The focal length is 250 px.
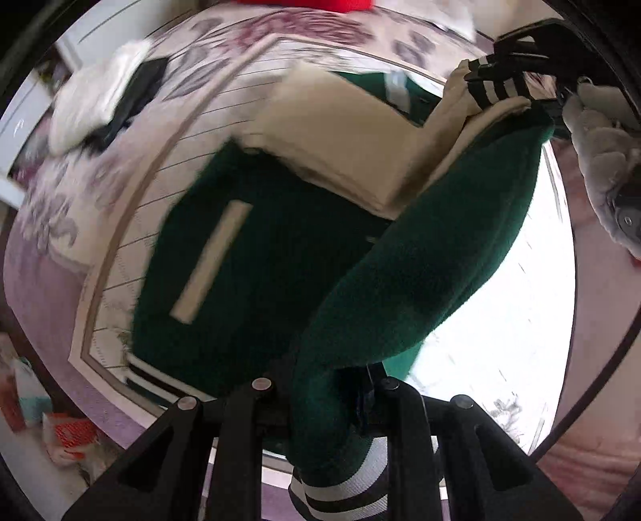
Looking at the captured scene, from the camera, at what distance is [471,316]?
295 millimetres

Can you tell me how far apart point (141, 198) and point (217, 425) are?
36.7 centimetres

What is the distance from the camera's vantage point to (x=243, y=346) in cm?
25.7

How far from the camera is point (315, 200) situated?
0.30m

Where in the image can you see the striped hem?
[340,493]

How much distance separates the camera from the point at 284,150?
29.7 centimetres

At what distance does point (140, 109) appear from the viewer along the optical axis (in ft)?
1.13

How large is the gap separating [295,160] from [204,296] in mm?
206

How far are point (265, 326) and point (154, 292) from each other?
0.15 m

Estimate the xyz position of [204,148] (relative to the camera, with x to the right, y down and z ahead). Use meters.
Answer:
(-0.180, -0.190, 0.313)

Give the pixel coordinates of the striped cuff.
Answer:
(497, 87)

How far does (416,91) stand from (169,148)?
483mm

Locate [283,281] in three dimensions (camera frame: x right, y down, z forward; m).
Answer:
(-0.043, 0.011, 0.276)

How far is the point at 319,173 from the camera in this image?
0.30 m

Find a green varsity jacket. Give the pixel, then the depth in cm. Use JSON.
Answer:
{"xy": [248, 281], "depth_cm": 27.3}

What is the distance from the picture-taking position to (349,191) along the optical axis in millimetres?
299

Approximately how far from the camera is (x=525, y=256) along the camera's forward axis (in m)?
0.33

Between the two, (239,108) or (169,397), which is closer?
(169,397)
